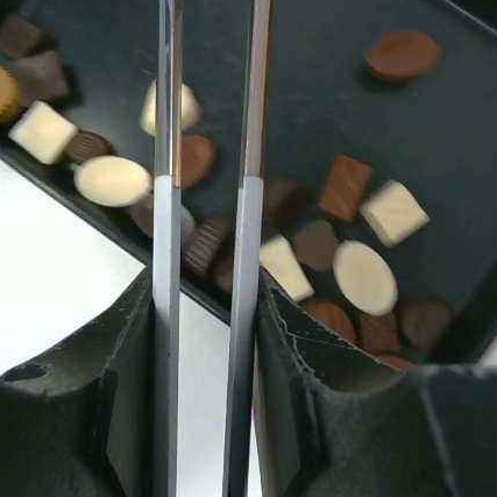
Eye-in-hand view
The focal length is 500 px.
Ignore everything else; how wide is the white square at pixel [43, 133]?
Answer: about 3.1 centimetres
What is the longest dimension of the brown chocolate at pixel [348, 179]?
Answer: about 3.4 centimetres
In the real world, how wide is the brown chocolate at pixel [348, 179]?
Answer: about 2.1 centimetres
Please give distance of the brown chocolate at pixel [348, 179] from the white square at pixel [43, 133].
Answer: about 17.1 centimetres
